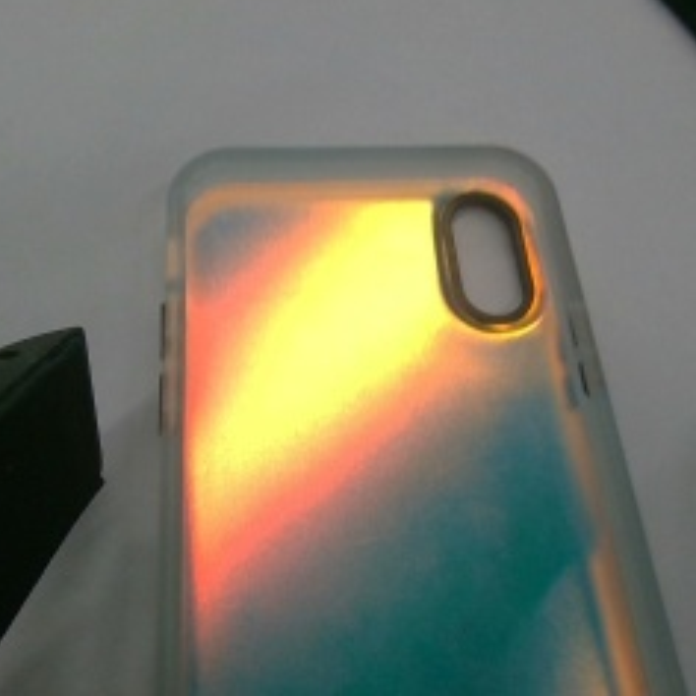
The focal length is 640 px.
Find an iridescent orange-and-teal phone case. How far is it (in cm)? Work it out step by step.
Pixel: (381, 476)
Edges: (160, 420), (611, 420)
Size in pixels = 611 - 160 = 451 px
Physical size ≈ 8.1 cm
Depth = focal length × physical size / size in pixels = 640 × 8.1 / 451 = 11.5 cm
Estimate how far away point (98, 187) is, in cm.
12.9
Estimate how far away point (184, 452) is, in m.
0.108
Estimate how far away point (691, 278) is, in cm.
13.4
